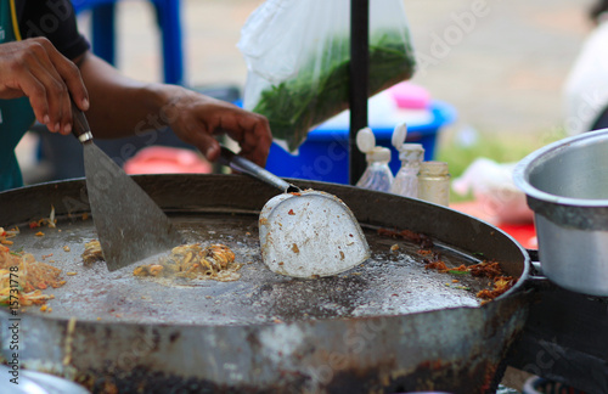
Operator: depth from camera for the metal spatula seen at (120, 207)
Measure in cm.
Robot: Roughly 136cm.
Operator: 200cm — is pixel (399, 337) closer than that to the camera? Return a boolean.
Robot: True
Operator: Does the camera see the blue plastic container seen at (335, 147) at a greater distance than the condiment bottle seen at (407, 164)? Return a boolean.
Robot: True
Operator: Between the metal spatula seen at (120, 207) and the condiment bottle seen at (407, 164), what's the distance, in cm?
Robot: Roughly 46cm.
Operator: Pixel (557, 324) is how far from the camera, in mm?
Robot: Roughly 1222mm.
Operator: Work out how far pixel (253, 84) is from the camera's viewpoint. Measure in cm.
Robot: Roughly 171cm.
